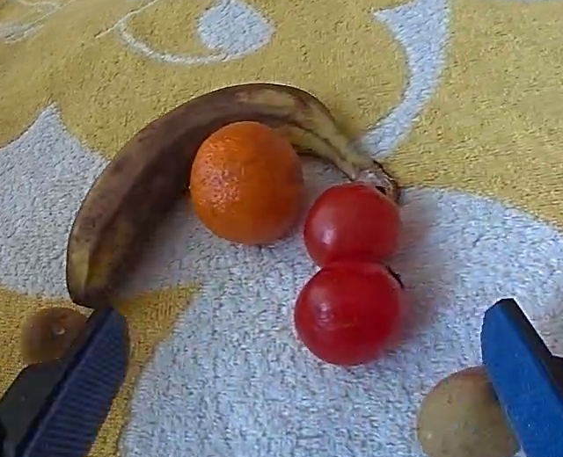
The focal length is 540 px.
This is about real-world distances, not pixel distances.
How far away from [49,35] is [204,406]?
30.5 centimetres

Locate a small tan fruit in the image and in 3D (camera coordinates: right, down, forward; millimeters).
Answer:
[464, 418], at (41, 45, 115)

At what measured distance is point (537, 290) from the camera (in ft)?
0.490

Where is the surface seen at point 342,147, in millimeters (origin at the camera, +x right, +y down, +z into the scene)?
(22, -30, 195)

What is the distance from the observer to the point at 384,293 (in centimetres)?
14.1

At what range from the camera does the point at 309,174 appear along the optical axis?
0.202 metres

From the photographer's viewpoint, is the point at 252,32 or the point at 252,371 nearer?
the point at 252,371

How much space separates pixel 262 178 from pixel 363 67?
9.8cm

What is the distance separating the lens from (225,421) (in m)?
0.152

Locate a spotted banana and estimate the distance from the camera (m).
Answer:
[169, 163], 0.199 m

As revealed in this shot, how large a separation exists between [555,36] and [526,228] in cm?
11.1

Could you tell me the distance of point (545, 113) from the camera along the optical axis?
0.622ft

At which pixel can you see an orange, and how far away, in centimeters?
(247, 183), 16.8 centimeters

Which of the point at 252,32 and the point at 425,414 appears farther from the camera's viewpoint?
the point at 252,32

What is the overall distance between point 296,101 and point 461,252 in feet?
0.282

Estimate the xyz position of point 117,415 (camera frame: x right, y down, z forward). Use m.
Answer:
(-0.052, 0.061, 0.161)

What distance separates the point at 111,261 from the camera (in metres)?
0.184

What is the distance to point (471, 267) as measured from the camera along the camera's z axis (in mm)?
161

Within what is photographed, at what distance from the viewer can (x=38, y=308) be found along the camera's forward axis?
199 millimetres

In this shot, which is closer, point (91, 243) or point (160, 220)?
point (91, 243)
